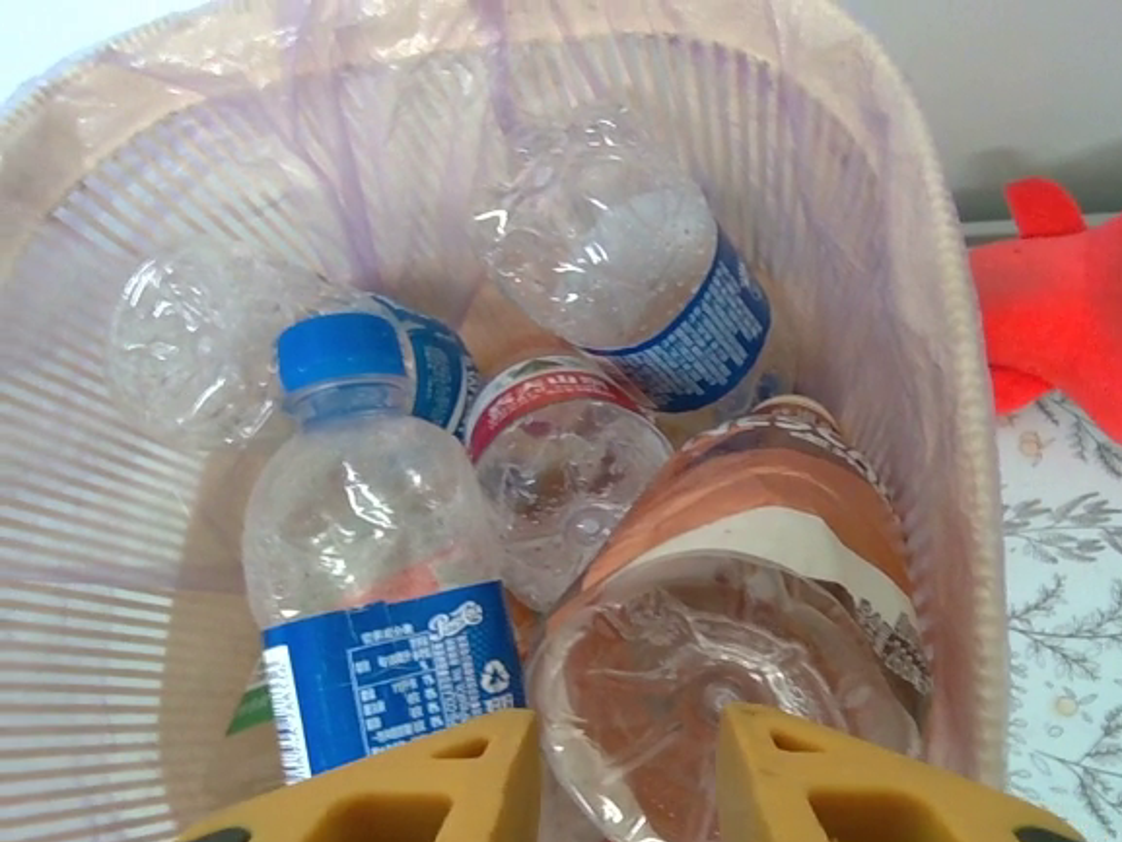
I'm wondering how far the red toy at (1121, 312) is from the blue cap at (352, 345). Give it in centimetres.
My estimate is 33.6 centimetres.
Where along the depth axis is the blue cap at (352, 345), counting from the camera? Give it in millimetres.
That's 186 millimetres.
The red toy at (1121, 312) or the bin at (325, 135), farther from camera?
Probably the red toy.
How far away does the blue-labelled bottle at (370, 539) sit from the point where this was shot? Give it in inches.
It's about 6.7 inches away.
